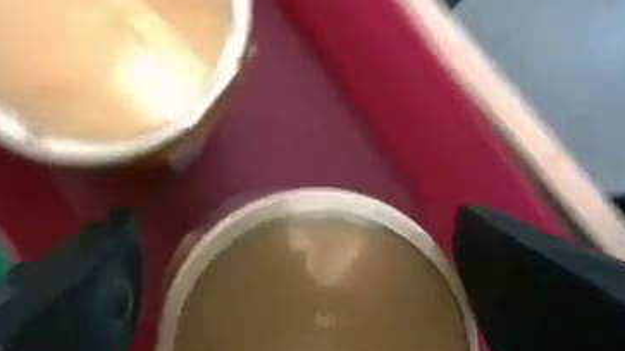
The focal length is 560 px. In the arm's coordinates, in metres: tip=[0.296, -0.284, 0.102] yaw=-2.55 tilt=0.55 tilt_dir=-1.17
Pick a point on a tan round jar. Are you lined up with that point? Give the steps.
Tan round jar: at (317, 320)
Going straight down, the gripper lands at: (308, 229)
Error right in the picture ~ -0.001 m
Error up in the picture ~ -0.016 m
Picture right, in the arm's axes = (cos(yaw), sin(yaw)) = (cos(-2.55), sin(-2.55)) = (-0.830, -0.558)
Picture up, in the arm's axes = (-sin(yaw), cos(yaw)) = (0.558, -0.830)
Move = error right * picture right + error up * picture up = -0.001 * (-0.830, -0.558) + (-0.016) * (0.558, -0.830) = (-0.008, 0.014) m
Target = tip + move = (0.296, -0.284) + (-0.008, 0.014) = (0.288, -0.270) m
Length of the move = sqrt((-0.008)**2 + 0.014**2) = 0.016 m
Lined up (within 0.02 m)? 0.016 < 0.02, so yes
